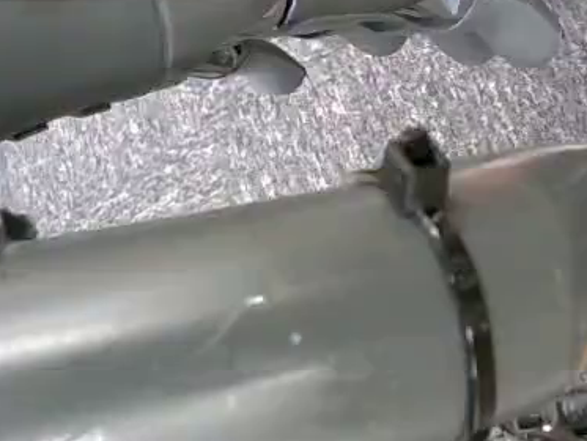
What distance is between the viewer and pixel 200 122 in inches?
32.82

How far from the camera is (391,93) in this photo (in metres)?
0.69

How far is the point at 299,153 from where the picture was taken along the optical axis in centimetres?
75.0

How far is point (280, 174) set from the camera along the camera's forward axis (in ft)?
2.51

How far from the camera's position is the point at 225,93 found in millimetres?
812

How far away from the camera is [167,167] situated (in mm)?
863
